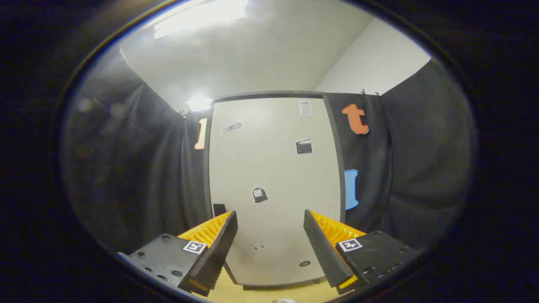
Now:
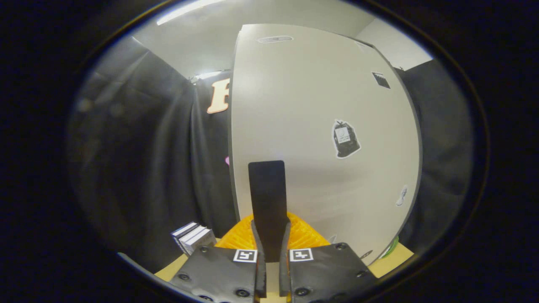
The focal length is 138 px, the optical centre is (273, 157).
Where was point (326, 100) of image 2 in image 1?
[248, 172]
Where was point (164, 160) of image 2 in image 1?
[160, 185]
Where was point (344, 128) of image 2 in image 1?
[257, 188]
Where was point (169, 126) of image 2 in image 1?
[163, 156]
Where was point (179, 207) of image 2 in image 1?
[170, 223]
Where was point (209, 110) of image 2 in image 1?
[195, 146]
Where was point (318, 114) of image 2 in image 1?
[243, 181]
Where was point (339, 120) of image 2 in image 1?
[254, 184]
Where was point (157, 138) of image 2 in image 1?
[154, 167]
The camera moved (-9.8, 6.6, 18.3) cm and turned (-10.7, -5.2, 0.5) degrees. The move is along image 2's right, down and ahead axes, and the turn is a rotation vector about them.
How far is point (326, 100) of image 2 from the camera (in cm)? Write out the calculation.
Same point in image 1: (248, 172)
Lens distortion: too large to triangulate
Estimated depth ≈ 15.6 cm
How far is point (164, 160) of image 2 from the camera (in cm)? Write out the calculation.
Same point in image 1: (160, 185)
Lens distortion: too large to triangulate
Estimated depth ≈ 57.1 cm
